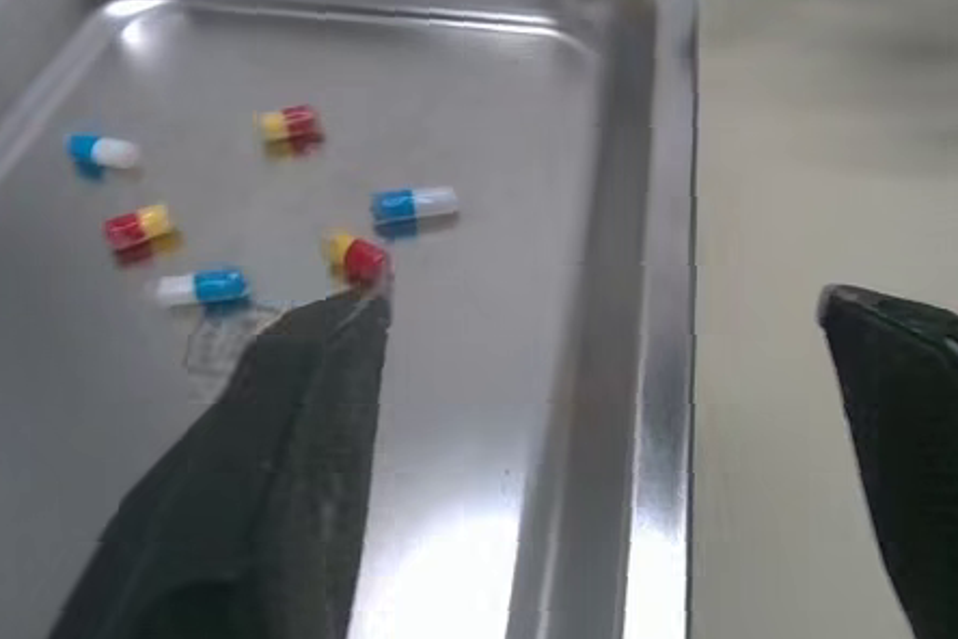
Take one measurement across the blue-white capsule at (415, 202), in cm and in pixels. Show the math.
True size ~ 2.2 cm
Edge pixels: (371, 209), (457, 197)
Size in pixels = sqrt((457 - 371)**2 + (209 - 197)**2) = 87 px
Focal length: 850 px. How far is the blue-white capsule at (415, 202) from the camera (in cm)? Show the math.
Depth = focal length * true size / size in pixels = 850 * 2.2 / 87 = 21.5 cm
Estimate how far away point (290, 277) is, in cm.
20.4
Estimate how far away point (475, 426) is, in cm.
17.6
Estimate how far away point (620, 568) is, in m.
0.135
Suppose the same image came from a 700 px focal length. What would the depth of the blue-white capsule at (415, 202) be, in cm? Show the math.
Depth = focal length * true size / size in pixels = 700 * 2.2 / 87 = 17.7 cm
